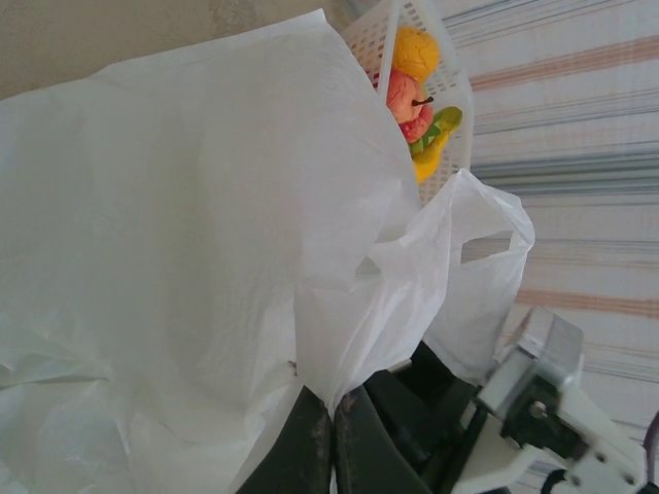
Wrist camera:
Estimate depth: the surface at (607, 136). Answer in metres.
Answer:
0.692 m.
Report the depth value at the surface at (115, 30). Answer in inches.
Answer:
10.5 in.
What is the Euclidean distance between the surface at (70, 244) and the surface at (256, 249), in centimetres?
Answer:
11.5 cm.
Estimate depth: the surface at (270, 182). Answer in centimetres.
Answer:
29.1 cm.
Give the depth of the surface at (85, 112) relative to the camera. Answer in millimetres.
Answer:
249 mm.
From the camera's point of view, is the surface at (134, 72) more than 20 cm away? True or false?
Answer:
True.
